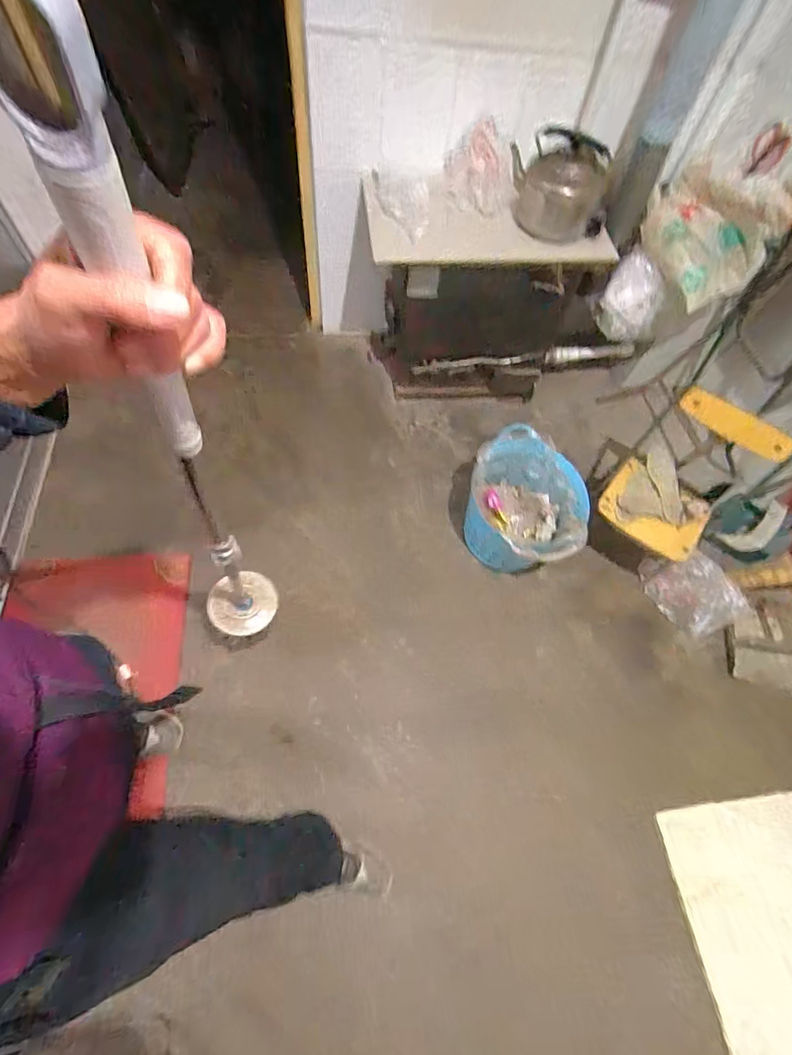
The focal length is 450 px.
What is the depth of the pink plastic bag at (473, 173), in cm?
128.6
